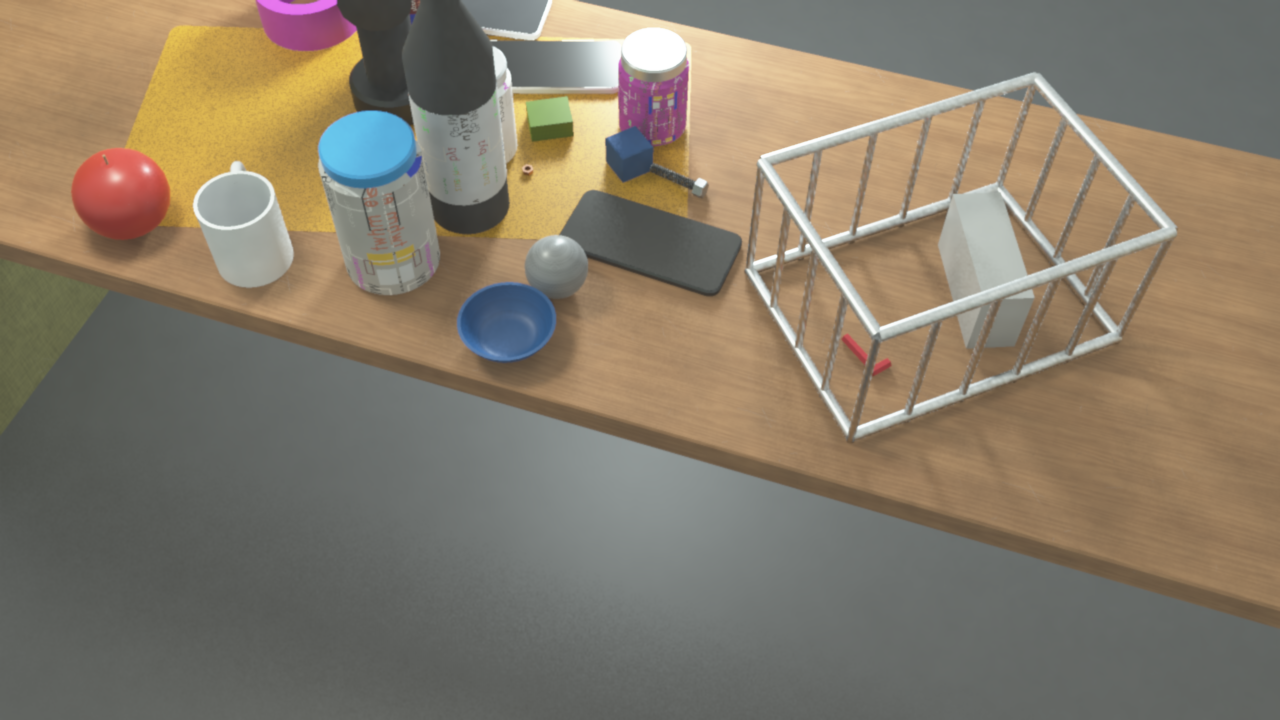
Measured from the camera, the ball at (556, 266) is 1101 millimeters away.
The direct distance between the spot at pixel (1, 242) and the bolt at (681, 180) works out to 638 millimeters.
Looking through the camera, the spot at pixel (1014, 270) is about 1079 millimeters away.
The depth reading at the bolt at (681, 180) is 1217 millimeters.
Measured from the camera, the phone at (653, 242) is 1174 millimeters away.
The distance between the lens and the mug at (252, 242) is 1106 millimeters.
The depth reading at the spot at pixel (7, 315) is 1725 millimeters.
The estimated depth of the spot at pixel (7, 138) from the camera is 1258 millimeters.
